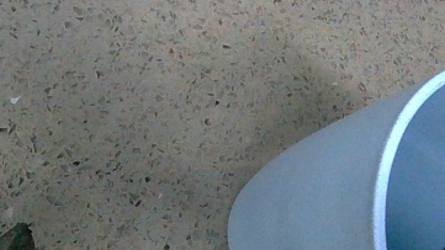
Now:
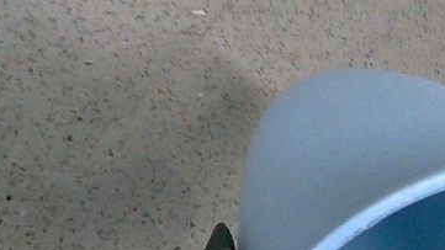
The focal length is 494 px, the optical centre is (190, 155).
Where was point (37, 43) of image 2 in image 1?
[178, 24]
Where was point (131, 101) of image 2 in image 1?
[267, 87]
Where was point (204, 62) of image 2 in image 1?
[339, 49]
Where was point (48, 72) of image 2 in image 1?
[187, 53]
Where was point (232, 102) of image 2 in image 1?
[368, 93]
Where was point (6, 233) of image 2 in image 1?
[145, 214]
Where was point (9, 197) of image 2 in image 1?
[147, 178]
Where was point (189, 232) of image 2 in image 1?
hidden
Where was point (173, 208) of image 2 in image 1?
hidden
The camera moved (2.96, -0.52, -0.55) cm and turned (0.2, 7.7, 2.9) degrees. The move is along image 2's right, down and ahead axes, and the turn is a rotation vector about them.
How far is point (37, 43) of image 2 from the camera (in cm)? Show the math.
Match in image 1: (178, 24)
Lens distortion: small
Corrected for the turn = (178, 24) rotated by (-0.2, -7.7, -2.9) degrees = (104, 27)
Disparity in x = 104 - 37 = 67 px
Pixels from centre = 104 - 190 = -86 px
Depth = (focal length * move right - pixels from centre * move ahead) / disparity = (494 * 2.96 - (-86) * (-0.55)) / 67 = (1462.24 - 47.3) / 67 = 1414.94 / 67 = 21.1 cm
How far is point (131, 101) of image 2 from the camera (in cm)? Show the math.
Match in image 1: (267, 87)
Lens distortion: small
Corrected for the turn = (267, 87) rotated by (-0.2, -7.7, -2.9) degrees = (197, 87)
Disparity in x = 197 - 131 = 66 px
Pixels from centre = 197 - 190 = 7 px
Depth = (focal length * move right - pixels from centre * move ahead) / disparity = (494 * 2.96 - 7 * (-0.55)) / 66 = (1462.24 - (-3.85)) / 66 = 1466.09 / 66 = 22.2 cm
